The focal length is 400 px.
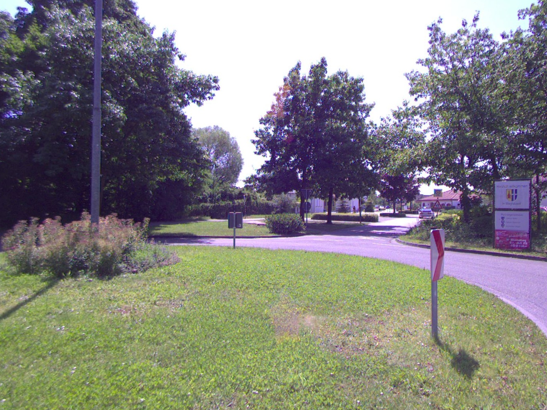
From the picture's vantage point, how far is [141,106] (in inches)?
686

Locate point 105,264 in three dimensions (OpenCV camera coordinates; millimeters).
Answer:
(-2574, 882, 6278)

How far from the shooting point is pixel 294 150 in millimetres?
32017

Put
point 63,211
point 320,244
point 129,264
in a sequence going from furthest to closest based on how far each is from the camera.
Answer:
point 63,211
point 320,244
point 129,264

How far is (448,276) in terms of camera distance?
7.61 metres

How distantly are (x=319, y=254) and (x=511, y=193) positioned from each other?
30.5 feet

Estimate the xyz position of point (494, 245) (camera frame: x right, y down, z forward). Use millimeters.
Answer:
(8461, 1498, 14948)

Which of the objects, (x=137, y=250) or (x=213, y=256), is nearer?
(x=137, y=250)

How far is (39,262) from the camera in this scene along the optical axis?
19.8ft

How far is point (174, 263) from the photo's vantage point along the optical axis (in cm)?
689

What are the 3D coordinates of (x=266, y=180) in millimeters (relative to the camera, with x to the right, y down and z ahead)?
(-556, -1946, 32486)

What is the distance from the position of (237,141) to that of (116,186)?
2718cm

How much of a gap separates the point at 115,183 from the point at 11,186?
251 inches

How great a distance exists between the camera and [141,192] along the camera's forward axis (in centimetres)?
3048

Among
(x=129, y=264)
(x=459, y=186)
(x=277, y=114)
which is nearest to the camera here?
(x=129, y=264)

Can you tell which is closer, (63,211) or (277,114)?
(63,211)

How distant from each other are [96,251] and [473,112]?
19.9 m

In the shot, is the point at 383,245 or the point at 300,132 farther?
the point at 300,132

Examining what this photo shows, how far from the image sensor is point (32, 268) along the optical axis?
21.2 ft

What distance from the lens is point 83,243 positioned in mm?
6645

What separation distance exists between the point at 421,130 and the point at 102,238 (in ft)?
87.6

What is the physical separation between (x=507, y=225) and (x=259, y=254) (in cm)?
1083

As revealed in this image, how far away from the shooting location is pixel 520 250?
44.0 ft
